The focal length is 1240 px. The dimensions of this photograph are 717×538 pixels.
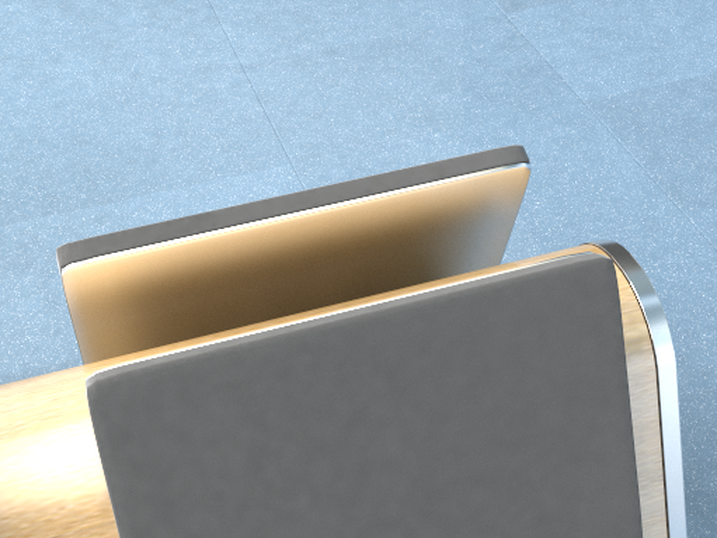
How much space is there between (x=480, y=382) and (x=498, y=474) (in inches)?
3.7

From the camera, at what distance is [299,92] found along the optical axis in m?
3.14

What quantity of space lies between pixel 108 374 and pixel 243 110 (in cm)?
209

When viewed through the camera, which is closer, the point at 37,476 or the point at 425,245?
the point at 37,476

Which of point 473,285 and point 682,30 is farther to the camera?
point 682,30

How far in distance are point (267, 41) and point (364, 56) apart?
280mm

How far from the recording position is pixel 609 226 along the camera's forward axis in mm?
2648

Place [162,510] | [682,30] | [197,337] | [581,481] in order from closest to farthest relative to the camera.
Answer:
[162,510] → [581,481] → [197,337] → [682,30]

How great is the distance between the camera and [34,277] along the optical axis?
260 cm

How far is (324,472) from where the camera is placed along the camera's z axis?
44.0 inches

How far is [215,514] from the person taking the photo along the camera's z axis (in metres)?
1.10

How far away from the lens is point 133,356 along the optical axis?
124 centimetres

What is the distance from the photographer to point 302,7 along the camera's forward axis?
11.5 feet

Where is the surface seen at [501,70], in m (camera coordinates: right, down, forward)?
(0.36, -0.50, 3.17)

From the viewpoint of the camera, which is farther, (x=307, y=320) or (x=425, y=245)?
(x=425, y=245)

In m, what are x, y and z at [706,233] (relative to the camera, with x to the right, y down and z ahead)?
(0.73, -0.07, 2.61)

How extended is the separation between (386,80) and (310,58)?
0.24 metres

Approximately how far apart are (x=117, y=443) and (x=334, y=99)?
83.8 inches

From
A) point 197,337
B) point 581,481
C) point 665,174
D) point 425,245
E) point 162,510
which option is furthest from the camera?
point 665,174

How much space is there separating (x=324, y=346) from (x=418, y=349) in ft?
0.29

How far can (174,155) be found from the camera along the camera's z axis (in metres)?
2.94

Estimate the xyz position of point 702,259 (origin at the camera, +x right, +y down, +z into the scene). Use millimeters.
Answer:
(704, -20, 2550)

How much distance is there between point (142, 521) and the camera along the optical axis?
1.08 meters
